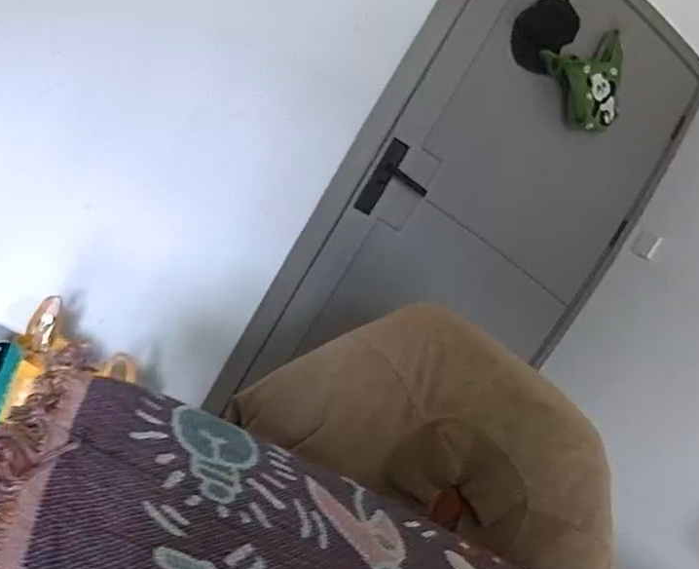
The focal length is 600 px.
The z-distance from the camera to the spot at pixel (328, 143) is 162cm.
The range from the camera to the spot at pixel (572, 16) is 156cm.
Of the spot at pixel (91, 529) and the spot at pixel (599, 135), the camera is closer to the spot at pixel (91, 529).
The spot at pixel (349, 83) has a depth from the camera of 159cm.
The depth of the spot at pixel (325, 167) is 164cm.
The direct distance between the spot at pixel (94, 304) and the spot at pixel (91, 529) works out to 147cm.
